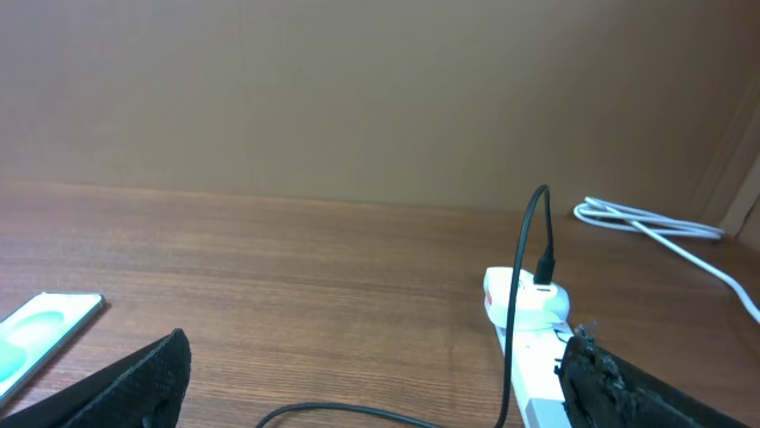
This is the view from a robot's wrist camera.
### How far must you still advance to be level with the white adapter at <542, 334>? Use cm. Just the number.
19.0

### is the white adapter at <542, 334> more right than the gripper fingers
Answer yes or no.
yes

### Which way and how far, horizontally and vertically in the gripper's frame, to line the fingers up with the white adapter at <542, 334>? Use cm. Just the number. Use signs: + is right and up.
14.3, -16.4

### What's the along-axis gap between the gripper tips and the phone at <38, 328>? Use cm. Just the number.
19.0

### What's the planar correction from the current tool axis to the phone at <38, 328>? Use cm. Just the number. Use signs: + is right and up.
-29.9, -16.1

